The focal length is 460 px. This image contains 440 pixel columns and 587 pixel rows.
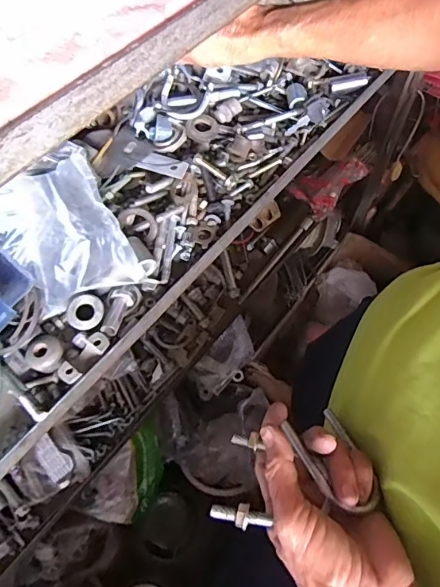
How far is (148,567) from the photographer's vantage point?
954 millimetres

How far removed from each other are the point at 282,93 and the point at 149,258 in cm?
27.4

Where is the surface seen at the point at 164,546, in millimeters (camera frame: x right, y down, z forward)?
(-86, 442, 968)

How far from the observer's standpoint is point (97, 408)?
0.672m

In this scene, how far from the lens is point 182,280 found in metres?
0.456

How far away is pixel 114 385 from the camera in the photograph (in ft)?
2.245

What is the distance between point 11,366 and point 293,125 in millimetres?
374

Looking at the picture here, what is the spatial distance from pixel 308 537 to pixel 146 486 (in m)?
0.567

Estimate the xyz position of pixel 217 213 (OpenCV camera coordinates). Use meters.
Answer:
(0.002, -0.091, 0.477)

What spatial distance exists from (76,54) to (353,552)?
311 millimetres

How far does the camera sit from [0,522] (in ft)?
2.045

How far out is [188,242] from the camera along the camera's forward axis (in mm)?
466

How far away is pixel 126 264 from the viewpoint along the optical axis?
16.93 inches

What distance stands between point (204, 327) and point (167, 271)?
0.255 m

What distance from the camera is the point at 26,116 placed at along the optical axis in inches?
7.71

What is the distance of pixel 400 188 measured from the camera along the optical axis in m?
1.063

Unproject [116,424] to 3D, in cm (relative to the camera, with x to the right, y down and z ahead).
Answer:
(-12.5, 15.6, 66.9)
